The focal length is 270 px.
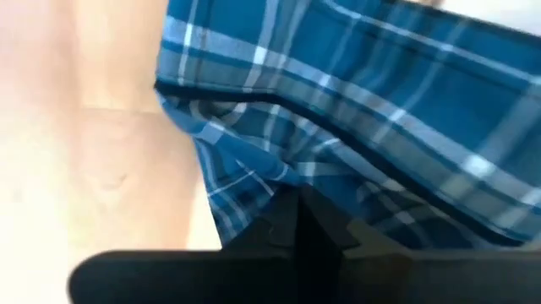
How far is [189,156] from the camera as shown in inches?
5.10

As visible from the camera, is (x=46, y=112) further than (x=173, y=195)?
No

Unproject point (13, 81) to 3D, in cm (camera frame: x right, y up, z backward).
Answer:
(-8.7, 2.4, -9.1)

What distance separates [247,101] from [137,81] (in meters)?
0.04

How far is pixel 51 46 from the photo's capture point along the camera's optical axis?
0.09 meters

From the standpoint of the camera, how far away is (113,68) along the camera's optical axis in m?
0.10

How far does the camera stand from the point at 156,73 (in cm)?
10.1

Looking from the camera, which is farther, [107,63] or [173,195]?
[173,195]

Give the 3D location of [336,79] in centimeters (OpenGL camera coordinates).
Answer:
(3.1, 3.3, -12.5)

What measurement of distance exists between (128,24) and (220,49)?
0.03 metres

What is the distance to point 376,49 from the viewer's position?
12.1 cm

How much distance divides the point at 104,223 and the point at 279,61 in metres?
0.11

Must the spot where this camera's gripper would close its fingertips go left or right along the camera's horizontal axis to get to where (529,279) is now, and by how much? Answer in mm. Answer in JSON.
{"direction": "right", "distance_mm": 22}

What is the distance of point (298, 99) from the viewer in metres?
0.13

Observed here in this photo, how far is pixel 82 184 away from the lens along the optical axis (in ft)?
0.39

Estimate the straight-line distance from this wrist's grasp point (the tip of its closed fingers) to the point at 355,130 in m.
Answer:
0.04

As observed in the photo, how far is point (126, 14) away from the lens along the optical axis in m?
0.09

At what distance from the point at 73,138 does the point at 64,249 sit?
62 mm

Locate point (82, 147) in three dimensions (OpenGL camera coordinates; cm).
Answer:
(-7.6, 0.2, -11.0)

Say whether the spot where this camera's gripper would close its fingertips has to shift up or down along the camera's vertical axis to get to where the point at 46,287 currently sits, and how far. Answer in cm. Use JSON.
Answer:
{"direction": "down", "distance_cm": 5.2}

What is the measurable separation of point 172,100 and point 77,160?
0.05 m

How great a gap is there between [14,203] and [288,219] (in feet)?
0.39

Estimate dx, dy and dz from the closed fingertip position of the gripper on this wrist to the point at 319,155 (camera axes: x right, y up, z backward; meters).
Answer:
(0.014, 0.017, -0.019)

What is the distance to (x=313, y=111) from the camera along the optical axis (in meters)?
0.13
